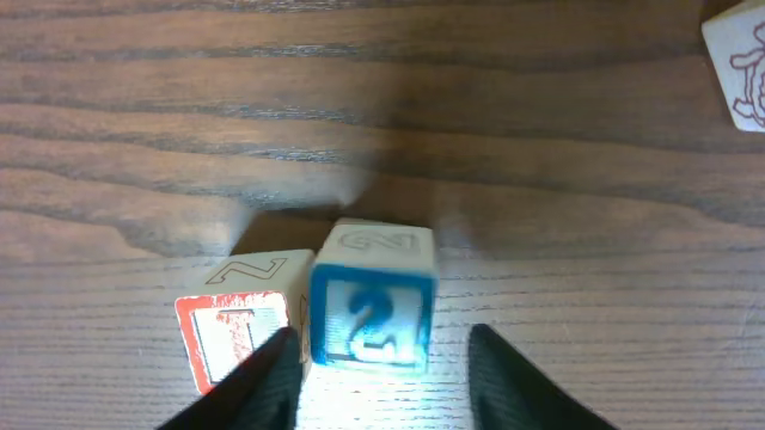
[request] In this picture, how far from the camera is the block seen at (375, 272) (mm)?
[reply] 91 millimeters.
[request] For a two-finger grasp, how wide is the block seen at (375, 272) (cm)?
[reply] 2.9 centimeters.
